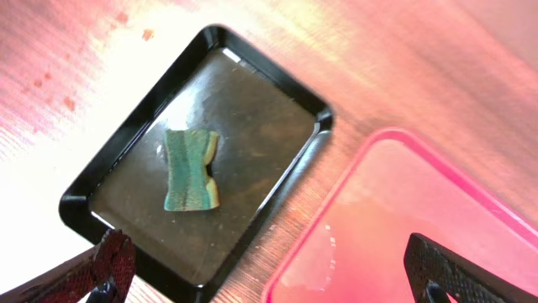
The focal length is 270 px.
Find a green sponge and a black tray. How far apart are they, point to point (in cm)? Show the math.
Green sponge: at (189, 144), depth ≈ 30.1 cm
Black tray: at (223, 92), depth ≈ 33.9 cm
Offset in the image plane ≈ 7.2 cm
Depth offset = 33.9 − 30.1 = 3.8 cm
Distance = √(offset in the image plane² + depth offset²) = √(7.2² + 3.8²) = 8.1 cm
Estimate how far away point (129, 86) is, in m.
0.327
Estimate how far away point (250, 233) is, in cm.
32.7
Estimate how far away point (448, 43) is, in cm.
38.6
